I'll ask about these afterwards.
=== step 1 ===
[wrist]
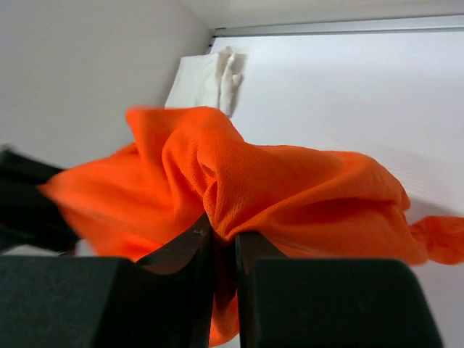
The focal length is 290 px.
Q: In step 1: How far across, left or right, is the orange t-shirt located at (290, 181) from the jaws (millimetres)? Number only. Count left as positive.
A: -29
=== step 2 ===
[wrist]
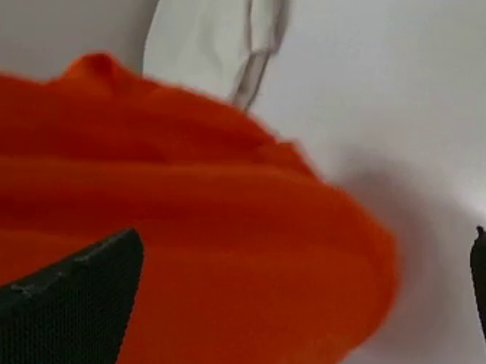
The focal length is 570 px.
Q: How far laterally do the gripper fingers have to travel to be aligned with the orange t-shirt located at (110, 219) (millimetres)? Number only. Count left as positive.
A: 107
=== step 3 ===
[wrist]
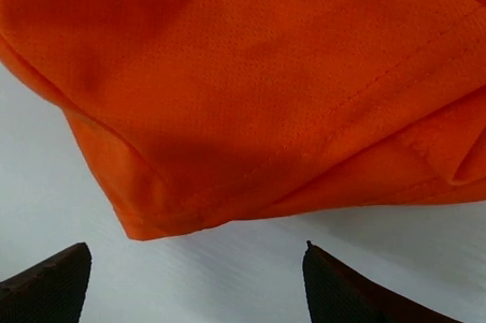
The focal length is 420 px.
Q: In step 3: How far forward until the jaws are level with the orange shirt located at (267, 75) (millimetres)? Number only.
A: 33
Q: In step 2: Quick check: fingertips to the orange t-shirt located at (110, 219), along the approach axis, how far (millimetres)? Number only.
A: 88
